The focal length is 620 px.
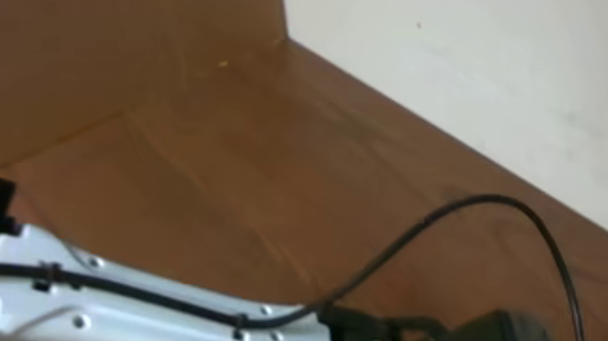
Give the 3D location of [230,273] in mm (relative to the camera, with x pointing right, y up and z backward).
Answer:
(-91, -134, -820)

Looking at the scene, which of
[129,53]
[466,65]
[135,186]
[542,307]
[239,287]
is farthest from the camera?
[129,53]

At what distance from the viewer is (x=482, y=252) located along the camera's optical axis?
0.79m

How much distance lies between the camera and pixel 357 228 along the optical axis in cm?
85.0

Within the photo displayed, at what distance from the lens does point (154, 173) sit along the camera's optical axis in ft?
3.22

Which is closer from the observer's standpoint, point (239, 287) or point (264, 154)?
point (239, 287)

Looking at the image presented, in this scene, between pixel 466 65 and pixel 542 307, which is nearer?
pixel 542 307

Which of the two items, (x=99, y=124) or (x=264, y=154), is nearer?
(x=264, y=154)

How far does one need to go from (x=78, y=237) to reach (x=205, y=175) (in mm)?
190

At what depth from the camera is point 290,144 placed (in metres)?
0.99

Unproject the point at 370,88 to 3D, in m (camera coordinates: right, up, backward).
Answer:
(0.119, 0.143, -1.080)

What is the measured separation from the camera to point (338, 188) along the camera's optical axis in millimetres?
911

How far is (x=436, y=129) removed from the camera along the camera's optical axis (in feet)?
3.22

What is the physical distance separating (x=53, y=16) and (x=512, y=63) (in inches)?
25.20

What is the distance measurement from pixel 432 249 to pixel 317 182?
0.687 ft

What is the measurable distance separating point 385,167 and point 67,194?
464 mm

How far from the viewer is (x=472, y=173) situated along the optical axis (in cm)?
90.1

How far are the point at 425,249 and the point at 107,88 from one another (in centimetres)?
57.4

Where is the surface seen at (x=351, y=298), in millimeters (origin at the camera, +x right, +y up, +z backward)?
(61, -160, -766)

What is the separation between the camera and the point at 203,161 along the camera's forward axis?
0.99 m

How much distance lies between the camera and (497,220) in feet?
2.71

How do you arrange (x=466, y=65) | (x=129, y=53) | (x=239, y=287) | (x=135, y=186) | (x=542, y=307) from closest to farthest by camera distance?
(x=542, y=307)
(x=239, y=287)
(x=466, y=65)
(x=135, y=186)
(x=129, y=53)

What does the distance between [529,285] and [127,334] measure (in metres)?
0.58
